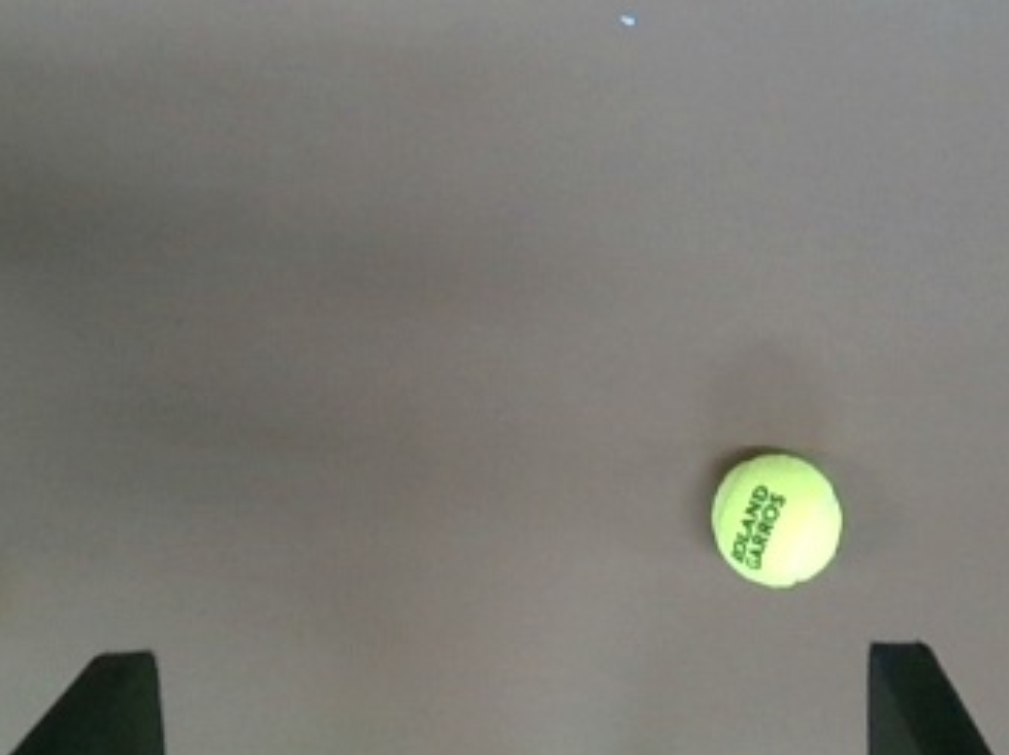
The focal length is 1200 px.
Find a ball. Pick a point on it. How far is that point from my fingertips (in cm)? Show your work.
Where the fingertips would meet: at (516, 663), depth ≈ 16.4 cm
Ball: at (778, 515), depth ≈ 61.7 cm
Forward = object depth − fingertip depth = 61.7 − 16.4 = 45.3 cm
Right of the fingertips ≈ 10.5 cm
Down from the fingertips ≈ 8.8 cm
Total distance = √(forward² + right² + down²) = √(45.3² + 10.5² + 8.8²) = 47.3 cm
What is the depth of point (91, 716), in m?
0.134
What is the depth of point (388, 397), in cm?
65.9
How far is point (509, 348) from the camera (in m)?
0.652
